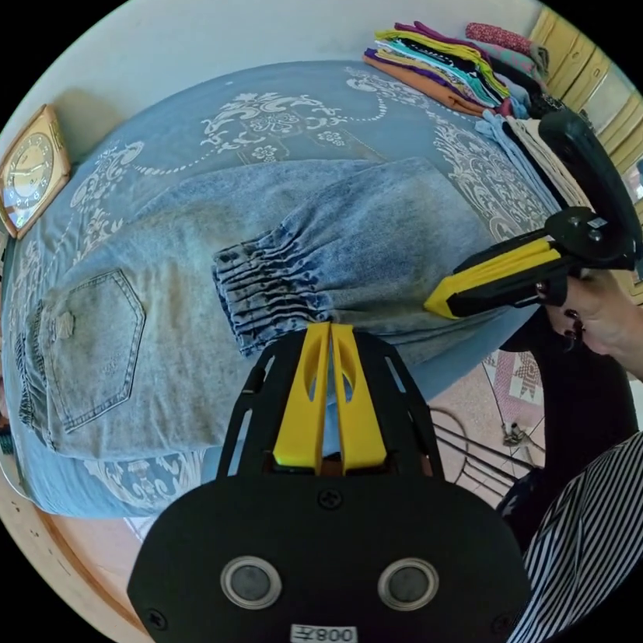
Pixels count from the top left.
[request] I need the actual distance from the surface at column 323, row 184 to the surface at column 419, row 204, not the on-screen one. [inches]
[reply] They're about 6.1 inches apart.
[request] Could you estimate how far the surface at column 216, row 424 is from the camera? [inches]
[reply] About 8.8 inches from the camera.
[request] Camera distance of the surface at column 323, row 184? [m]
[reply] Looks like 0.318 metres.
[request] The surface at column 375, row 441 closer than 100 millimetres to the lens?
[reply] yes
